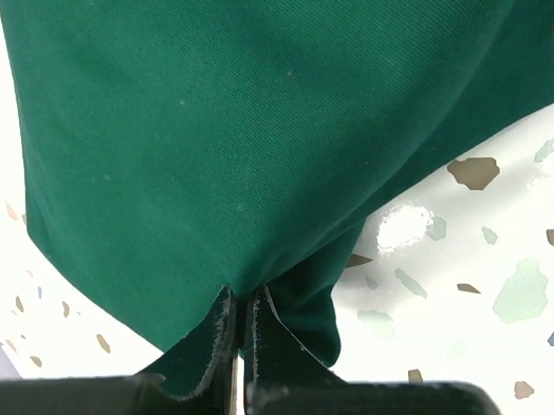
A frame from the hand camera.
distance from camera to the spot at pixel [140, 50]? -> The spot at pixel [140, 50] sits about 5.5 inches away.
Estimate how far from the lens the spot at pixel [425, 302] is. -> The spot at pixel [425, 302] sits about 8.1 inches away.
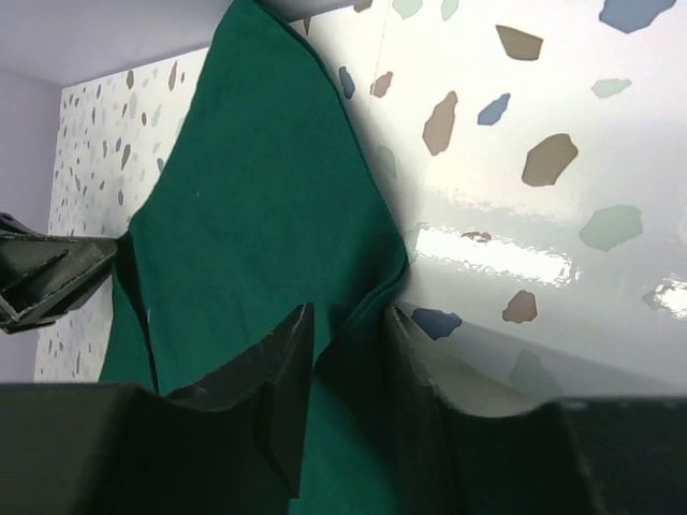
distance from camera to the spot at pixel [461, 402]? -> The spot at pixel [461, 402] sits about 2.7 inches away.
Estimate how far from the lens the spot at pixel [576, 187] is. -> The spot at pixel [576, 187] sits about 4.4 inches away.
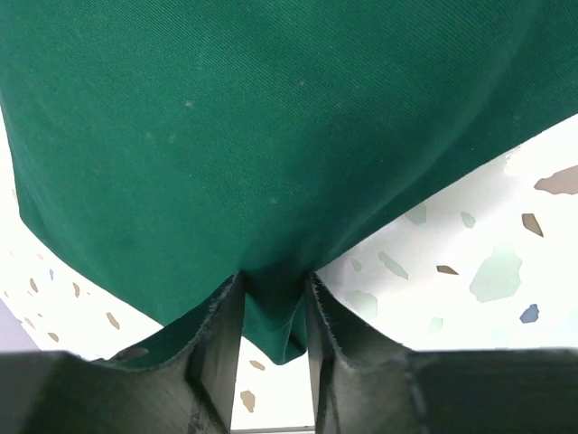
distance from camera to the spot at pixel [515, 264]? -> The spot at pixel [515, 264] sits about 6.3 inches away.
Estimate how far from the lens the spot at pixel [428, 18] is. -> The spot at pixel [428, 18] sits about 3.6 inches away.
